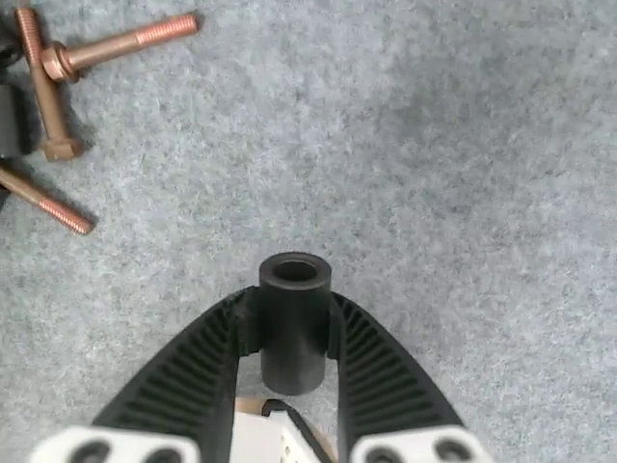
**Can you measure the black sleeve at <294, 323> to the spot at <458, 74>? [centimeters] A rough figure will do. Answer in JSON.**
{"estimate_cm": 18}

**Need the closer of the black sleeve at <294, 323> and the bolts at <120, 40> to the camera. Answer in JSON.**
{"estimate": "black sleeve"}

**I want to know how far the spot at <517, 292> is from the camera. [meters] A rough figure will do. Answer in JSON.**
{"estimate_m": 0.26}

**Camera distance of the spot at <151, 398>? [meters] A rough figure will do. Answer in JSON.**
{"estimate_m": 0.09}

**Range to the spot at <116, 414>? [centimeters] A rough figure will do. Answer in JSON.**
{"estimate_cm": 8}

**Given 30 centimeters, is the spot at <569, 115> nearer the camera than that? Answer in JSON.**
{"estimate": true}

